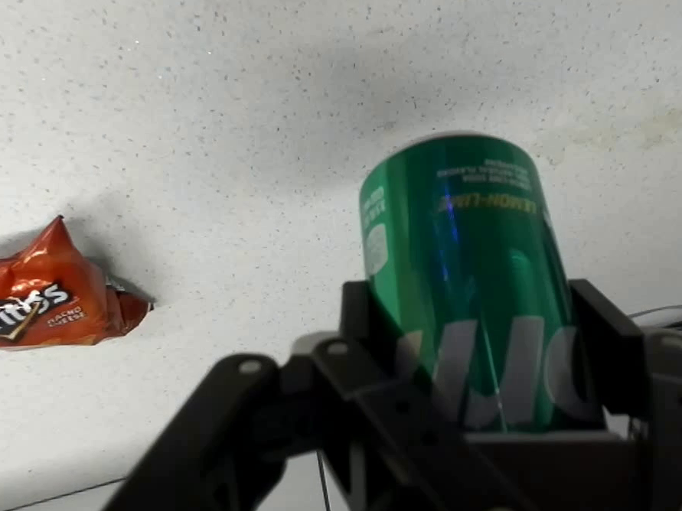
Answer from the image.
Is distance camera to the can @ (467, 226) smaller than 25cm? (Y/N) -> Y
Which is nearer to us in this shot, pixel (569, 187) or pixel (641, 27)? -> pixel (641, 27)
Give me the direct distance from the can @ (467, 226) to pixel (321, 58). Measure in centimetres. Digits only. -> 25.8
depth of pixel (270, 164)
Measure in centimetres. Digits only. -> 41.2
Tell me which of pixel (495, 278) and pixel (271, 151) is more distant from the lens. -> pixel (271, 151)
20cm: is pixel (321, 58) farther than that from the camera? (Y/N) -> Y
I need to know: is pixel (673, 30) over 90cm from the camera? (Y/N) -> N
Can you estimate how far pixel (271, 151) is from pixel (495, 278)? Measure in centimetres. Digits only. -> 29.8
